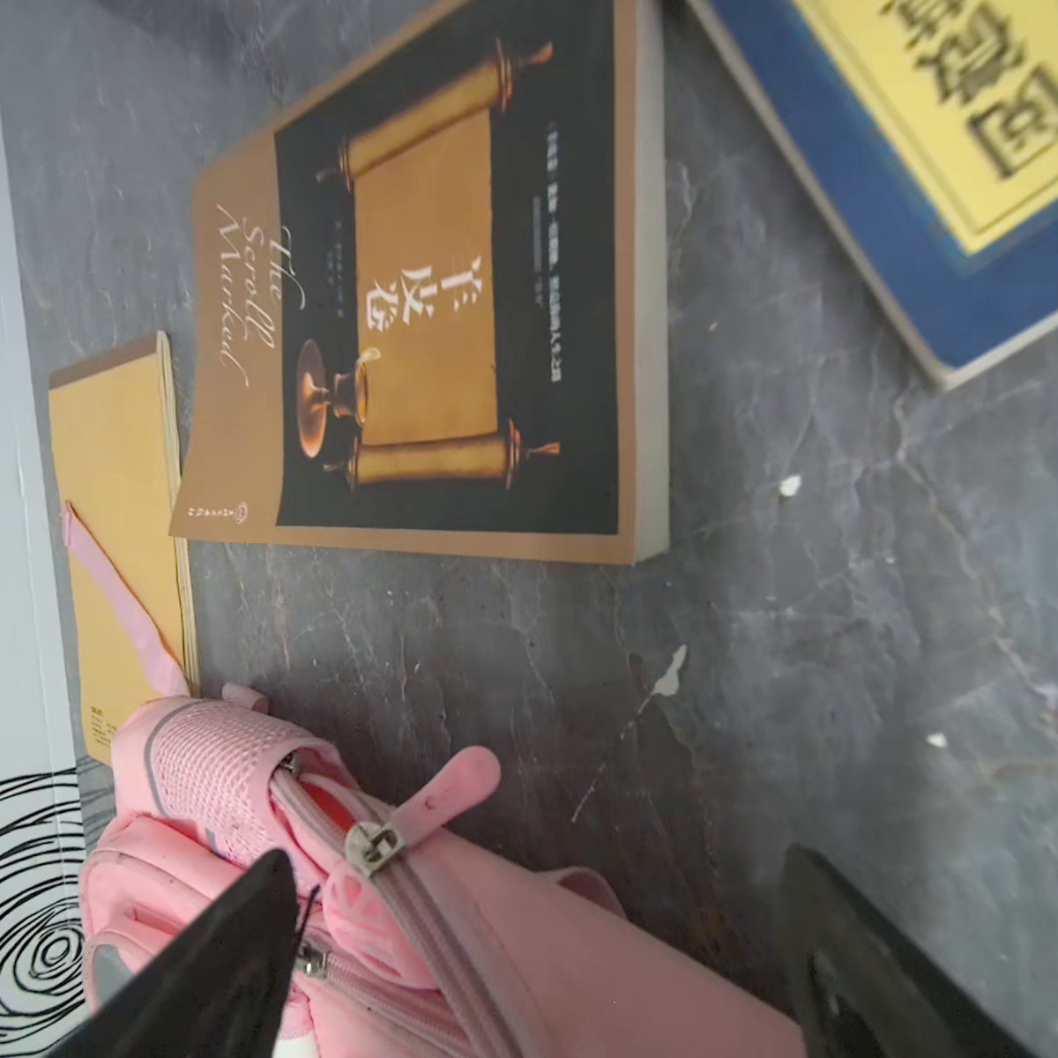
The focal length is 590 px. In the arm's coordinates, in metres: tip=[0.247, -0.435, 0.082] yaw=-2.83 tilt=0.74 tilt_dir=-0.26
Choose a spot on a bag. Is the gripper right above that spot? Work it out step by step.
Bag: at (214, 760)
Spot straight below the gripper: (710, 726)
Error right in the image ≈ -0.151 m
Error up in the image ≈ -0.029 m
Image right, in the arm's axes = (cos(yaw), sin(yaw)) = (cos(-2.83), sin(-2.83)) = (-0.952, -0.307)
Image up, in the arm's axes = (-sin(yaw), cos(yaw)) = (0.307, -0.952)
Move = error right × image right + error up × image up = -0.151 × (-0.952, -0.307) + (-0.029) × (0.307, -0.952) = (0.135, 0.074) m
Goal = tip + move = (0.247, -0.435) + (0.135, 0.074) = (0.382, -0.361) m
Length of the move = √(0.135² + 0.074²) = 0.154 m
Lined up (within 0.02 m)? 0.154 ≥ 0.02, so no
